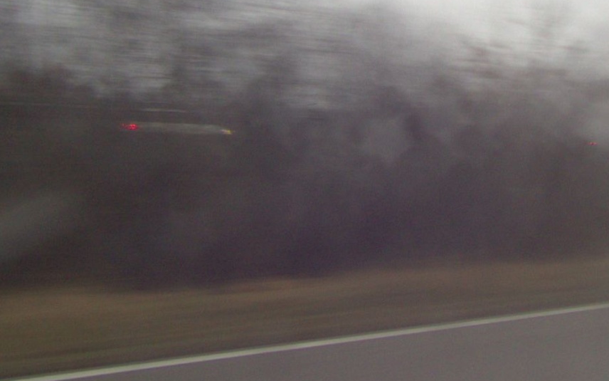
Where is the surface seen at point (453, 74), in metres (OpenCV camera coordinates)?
(3.03, -2.26, 13.91)

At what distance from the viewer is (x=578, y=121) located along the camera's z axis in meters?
13.3

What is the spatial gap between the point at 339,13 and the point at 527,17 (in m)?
6.22

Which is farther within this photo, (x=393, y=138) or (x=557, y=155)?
(x=557, y=155)

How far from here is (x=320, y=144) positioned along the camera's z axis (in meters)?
12.1

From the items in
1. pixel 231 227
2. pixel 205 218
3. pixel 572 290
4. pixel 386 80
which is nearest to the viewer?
pixel 572 290

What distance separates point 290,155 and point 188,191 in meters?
1.81

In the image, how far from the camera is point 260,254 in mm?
10278

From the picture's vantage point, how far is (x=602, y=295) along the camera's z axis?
7.54 m

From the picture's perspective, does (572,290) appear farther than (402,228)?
No

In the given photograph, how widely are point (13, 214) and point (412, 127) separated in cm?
649

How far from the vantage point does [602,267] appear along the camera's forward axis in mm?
8937

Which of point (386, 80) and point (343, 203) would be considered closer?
point (343, 203)

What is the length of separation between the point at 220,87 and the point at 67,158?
8.92 ft

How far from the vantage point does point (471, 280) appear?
7.86 meters

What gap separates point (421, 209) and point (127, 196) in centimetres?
446

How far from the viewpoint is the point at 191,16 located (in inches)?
458

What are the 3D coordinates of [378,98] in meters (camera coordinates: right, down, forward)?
(1.37, -1.64, 12.84)

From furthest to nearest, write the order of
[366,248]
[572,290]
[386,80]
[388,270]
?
[386,80] → [366,248] → [388,270] → [572,290]

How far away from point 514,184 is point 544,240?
1120 mm

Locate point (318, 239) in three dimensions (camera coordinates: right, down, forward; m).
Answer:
(0.24, 0.71, 10.63)

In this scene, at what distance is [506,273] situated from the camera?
27.4ft

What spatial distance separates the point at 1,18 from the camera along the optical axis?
9179 millimetres
